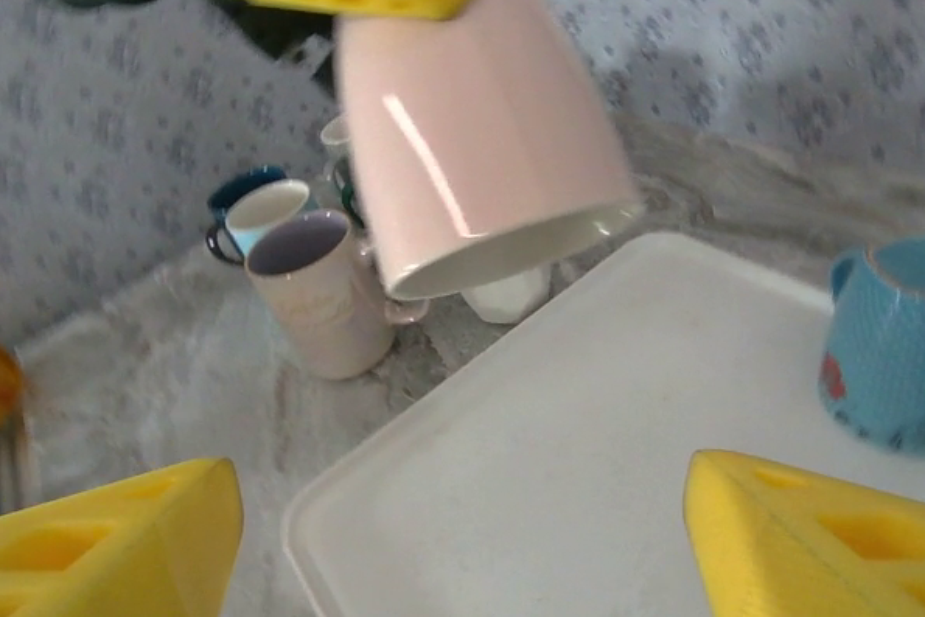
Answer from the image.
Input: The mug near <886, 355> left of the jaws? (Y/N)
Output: N
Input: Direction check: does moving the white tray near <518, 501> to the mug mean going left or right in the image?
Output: right
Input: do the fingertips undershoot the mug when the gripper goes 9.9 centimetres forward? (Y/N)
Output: Y
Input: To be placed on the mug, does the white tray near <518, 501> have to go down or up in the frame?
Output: up
